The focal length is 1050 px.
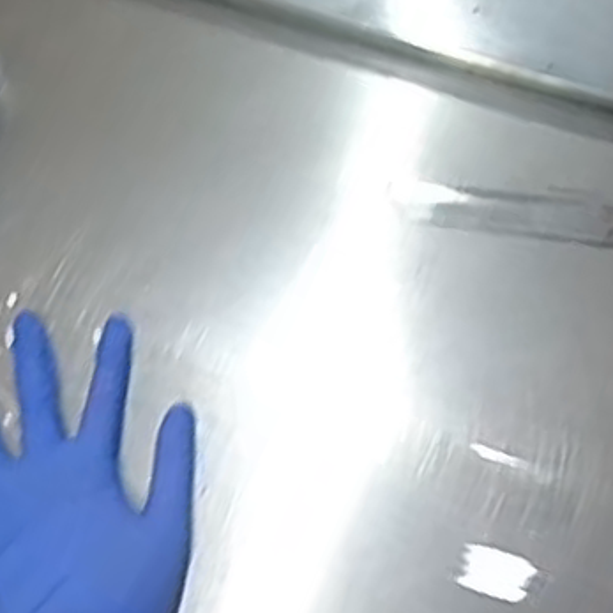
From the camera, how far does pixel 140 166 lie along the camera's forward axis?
1.951 feet

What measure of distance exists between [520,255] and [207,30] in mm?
220

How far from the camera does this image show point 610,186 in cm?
56.5

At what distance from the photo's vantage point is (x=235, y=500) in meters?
0.533

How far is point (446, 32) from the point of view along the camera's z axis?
585 mm

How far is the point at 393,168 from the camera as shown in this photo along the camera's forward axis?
57.2cm

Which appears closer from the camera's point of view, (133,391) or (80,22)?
(133,391)

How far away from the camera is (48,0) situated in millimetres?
604

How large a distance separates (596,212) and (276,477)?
218 mm

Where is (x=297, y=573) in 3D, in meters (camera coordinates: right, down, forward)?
(-0.004, 0.123, 0.518)

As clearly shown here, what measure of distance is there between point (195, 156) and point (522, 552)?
0.271m

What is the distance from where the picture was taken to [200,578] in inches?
20.56

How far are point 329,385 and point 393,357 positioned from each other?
0.036 metres

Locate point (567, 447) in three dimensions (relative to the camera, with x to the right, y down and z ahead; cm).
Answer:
(13.0, 6.9, 53.9)

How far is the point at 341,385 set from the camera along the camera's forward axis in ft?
1.807

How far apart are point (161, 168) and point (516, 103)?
0.669 feet

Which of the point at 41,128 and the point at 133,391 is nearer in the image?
the point at 133,391

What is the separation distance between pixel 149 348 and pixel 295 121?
15.1 cm

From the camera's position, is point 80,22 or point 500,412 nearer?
point 500,412

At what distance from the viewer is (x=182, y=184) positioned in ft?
1.942

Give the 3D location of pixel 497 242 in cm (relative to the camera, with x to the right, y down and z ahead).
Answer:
(10.2, -3.5, 56.2)
